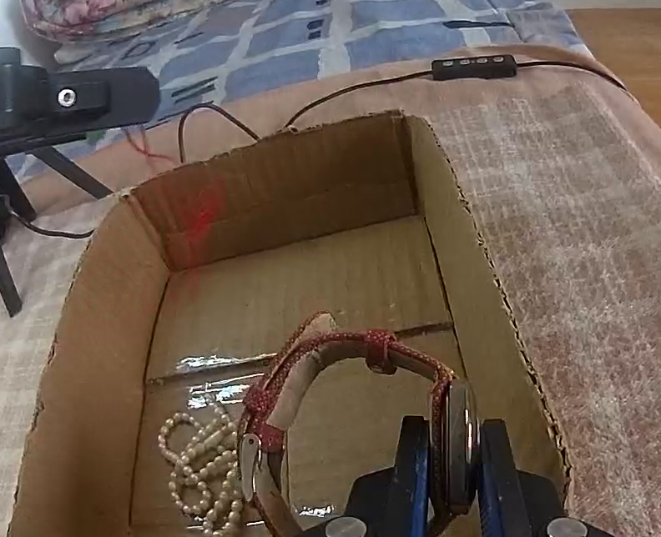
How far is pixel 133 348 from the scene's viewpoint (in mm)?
244

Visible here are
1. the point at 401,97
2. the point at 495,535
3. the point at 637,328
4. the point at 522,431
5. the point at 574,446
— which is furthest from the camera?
the point at 401,97

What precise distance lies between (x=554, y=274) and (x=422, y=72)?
0.251 meters

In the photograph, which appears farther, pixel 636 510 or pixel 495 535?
pixel 636 510

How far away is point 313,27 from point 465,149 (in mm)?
432

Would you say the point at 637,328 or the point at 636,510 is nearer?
the point at 636,510

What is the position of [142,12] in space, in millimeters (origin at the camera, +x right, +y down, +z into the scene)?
(-423, -531, 943)

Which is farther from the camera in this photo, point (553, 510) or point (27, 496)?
point (27, 496)

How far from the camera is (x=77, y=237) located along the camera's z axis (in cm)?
38.0

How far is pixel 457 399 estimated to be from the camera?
106 mm

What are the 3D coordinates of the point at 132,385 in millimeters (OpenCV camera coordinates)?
(-99, 54, 234)

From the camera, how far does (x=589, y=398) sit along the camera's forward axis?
174 millimetres

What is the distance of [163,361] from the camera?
0.250 metres

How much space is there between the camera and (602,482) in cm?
15.1

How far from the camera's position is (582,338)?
0.193m

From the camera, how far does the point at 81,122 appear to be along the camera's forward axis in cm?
13.8

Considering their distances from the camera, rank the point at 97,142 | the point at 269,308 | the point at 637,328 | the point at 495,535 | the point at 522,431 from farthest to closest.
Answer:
the point at 97,142 → the point at 269,308 → the point at 637,328 → the point at 522,431 → the point at 495,535

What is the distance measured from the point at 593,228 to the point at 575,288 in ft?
0.137

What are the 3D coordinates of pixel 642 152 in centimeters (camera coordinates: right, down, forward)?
(19.5, -7.9, 27.9)

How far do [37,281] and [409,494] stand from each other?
1.214 feet

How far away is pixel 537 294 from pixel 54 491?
22.0 centimetres

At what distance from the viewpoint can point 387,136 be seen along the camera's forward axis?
249 mm

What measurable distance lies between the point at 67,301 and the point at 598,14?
1584 mm
